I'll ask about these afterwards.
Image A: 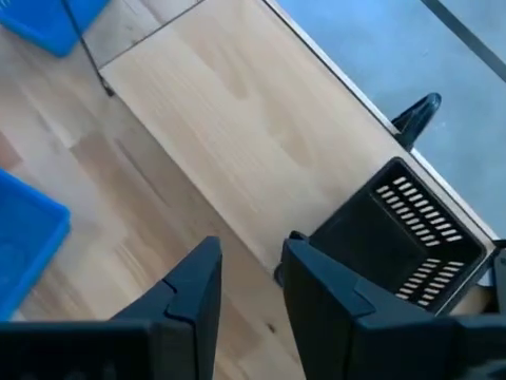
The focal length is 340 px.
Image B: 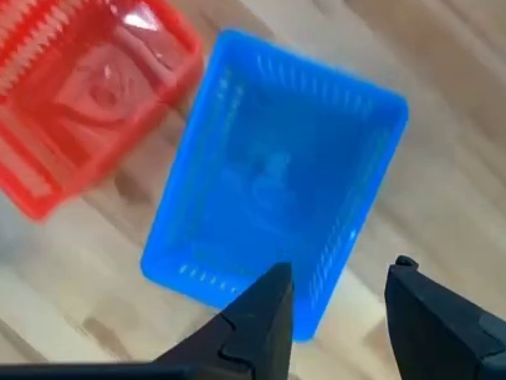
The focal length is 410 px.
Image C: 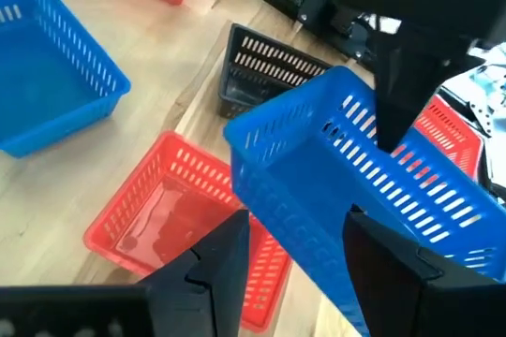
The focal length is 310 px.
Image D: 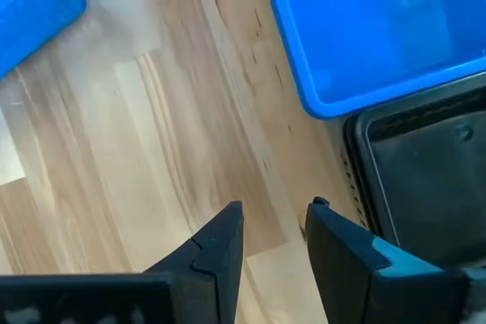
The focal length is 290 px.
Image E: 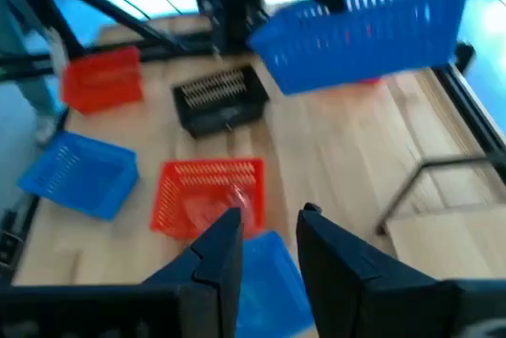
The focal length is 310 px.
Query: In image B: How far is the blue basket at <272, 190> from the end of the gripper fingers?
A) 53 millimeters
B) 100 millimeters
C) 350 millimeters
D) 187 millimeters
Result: D
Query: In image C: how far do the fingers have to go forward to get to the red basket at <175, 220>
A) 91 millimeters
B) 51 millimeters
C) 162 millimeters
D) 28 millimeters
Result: C
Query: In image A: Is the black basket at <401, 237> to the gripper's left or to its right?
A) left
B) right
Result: B
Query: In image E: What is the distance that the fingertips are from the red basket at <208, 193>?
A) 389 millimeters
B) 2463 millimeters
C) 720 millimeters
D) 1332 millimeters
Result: A
